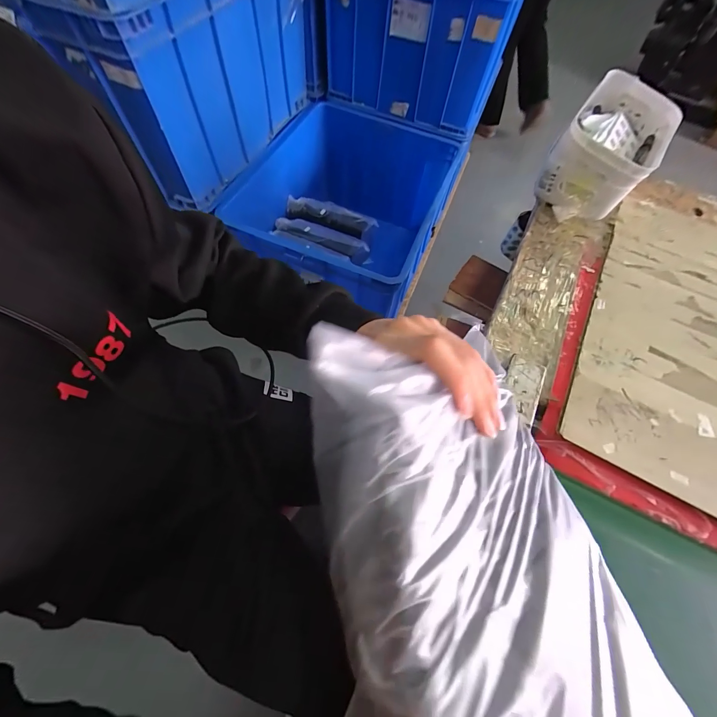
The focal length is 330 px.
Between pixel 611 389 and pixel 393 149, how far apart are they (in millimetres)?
1025

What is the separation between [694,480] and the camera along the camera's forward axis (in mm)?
365

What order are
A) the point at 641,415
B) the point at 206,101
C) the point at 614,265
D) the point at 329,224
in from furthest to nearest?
the point at 329,224, the point at 206,101, the point at 614,265, the point at 641,415

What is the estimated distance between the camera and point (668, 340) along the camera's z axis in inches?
17.77

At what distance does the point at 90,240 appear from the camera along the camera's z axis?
216 mm

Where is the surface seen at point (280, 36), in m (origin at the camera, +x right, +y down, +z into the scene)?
(-0.198, -0.817, 0.824)

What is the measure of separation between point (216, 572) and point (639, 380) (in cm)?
57.1

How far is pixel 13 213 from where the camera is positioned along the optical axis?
0.18 metres

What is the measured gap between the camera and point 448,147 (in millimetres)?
990

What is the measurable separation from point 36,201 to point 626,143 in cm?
77.0

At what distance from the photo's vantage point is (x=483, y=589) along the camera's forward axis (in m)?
0.16

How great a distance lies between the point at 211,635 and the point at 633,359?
60.3 centimetres

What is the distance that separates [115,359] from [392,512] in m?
0.27

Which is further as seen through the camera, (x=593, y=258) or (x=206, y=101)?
(x=206, y=101)

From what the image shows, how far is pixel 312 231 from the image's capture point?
1018 mm

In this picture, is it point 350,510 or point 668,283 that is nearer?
point 350,510

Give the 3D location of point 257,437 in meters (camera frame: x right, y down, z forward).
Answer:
(-0.128, 0.100, 0.413)

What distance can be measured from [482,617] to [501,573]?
0.03 meters

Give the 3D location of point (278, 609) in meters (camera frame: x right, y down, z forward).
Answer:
(-0.090, 0.280, 0.364)

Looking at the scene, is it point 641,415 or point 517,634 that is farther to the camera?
point 641,415

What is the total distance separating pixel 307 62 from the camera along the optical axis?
972 mm

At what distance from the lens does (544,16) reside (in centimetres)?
152.2

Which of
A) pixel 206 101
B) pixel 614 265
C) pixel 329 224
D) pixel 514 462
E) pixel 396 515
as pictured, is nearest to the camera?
pixel 396 515
